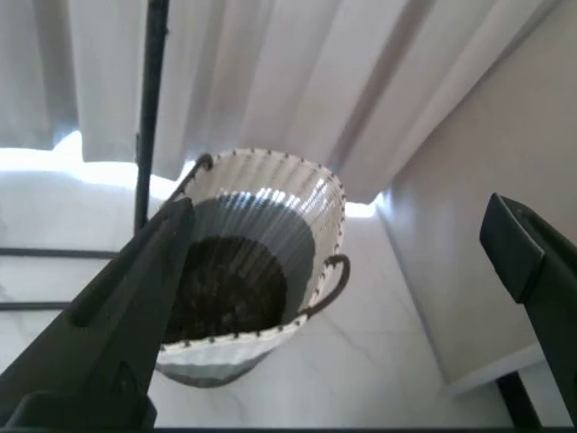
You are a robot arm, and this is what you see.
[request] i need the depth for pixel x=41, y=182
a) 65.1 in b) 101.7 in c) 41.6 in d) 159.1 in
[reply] c
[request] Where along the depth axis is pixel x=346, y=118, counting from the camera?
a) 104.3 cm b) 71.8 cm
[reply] a
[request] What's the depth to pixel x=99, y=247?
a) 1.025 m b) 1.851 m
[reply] a
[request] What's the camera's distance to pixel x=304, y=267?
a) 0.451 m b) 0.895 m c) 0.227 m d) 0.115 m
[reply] b
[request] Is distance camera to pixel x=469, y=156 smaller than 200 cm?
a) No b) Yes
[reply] b
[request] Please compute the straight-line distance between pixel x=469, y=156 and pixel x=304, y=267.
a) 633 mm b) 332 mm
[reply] a
